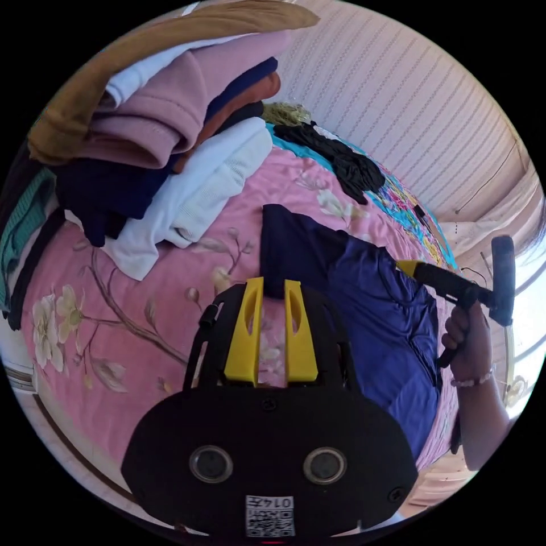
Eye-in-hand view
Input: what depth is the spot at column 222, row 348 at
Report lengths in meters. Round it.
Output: About 0.07 m
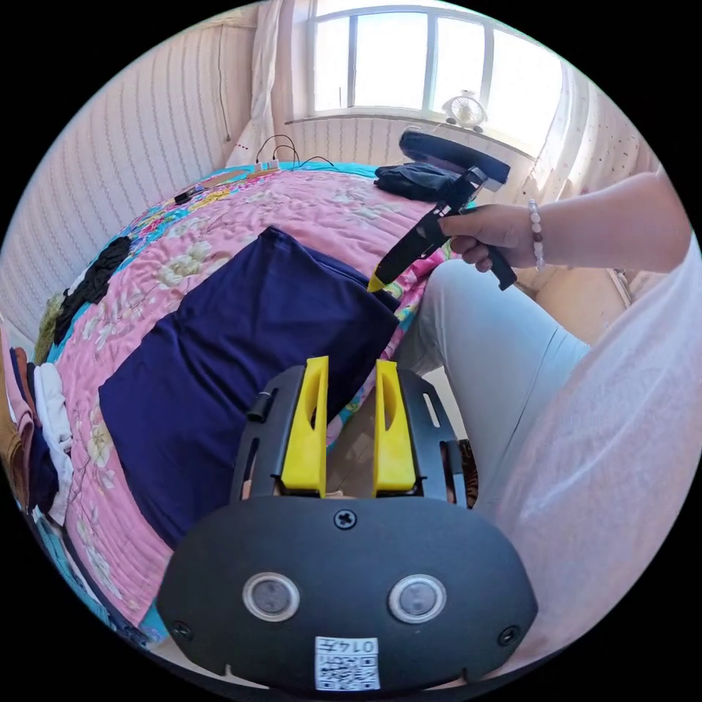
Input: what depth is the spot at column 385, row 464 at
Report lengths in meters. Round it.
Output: About 0.07 m
